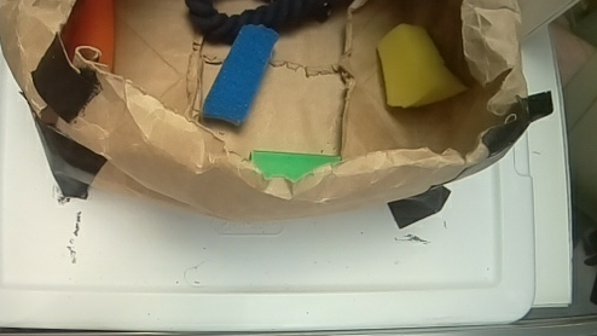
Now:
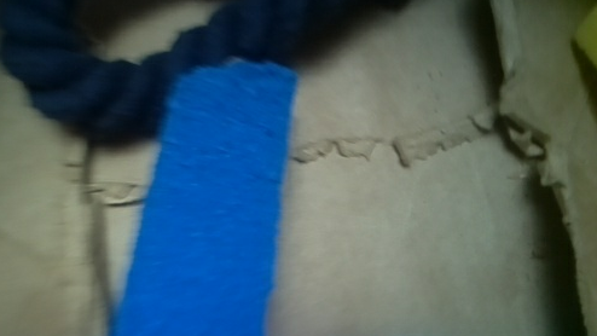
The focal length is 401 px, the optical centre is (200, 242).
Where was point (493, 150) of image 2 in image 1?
[336, 78]
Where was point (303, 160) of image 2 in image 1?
[274, 65]
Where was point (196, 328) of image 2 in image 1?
[232, 97]
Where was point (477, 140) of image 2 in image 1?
[332, 74]
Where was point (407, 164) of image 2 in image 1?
[307, 76]
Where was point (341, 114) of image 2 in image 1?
[291, 53]
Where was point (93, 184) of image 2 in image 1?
[202, 53]
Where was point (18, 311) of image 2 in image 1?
[166, 89]
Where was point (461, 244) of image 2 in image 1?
[316, 105]
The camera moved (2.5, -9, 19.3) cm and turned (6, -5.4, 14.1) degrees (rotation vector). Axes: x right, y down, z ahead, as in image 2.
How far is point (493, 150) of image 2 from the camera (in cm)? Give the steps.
In image 1: (336, 78)
Lens distortion: too large to triangulate
Depth by eye ≈ 9.1 cm
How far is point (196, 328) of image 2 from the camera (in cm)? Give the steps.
In image 1: (232, 97)
Lens distortion: small
Corrected for the turn = (232, 97) rotated by (-6, 5.4, -14.1) degrees = (238, 134)
Disparity in y = 134 - 328 = -194 px
Pixels from centre = 134 - 242 = -108 px
Depth = (focal length * move down - pixels from centre * move ahead) / disparity = (401 * (-9) - (-108) * 19.3) / (-194) = (-3609 - (-2084.4)) / (-194) = -1524.6 / (-194) = 7.9 cm
